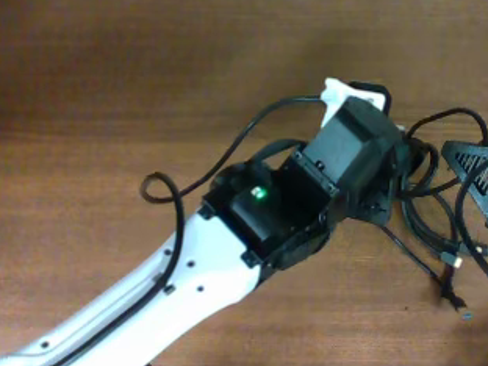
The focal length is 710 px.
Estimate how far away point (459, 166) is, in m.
0.656
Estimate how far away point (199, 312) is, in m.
0.484
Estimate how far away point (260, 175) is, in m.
0.536
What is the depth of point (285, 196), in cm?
53.3
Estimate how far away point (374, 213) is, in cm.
67.7
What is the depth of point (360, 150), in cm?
54.2
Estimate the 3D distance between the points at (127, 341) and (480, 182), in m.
0.349
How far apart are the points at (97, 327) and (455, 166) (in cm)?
34.6
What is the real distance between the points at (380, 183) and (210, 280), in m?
0.234
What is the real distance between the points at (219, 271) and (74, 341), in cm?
10.0
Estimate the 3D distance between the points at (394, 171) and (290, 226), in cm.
17.9
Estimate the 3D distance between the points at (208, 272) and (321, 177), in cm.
12.1
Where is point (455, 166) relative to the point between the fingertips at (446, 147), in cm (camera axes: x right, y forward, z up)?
0.7, -1.0, -1.7
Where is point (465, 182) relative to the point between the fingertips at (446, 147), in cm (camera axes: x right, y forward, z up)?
1.4, -1.7, -3.0
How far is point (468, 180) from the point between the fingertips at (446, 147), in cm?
3.9
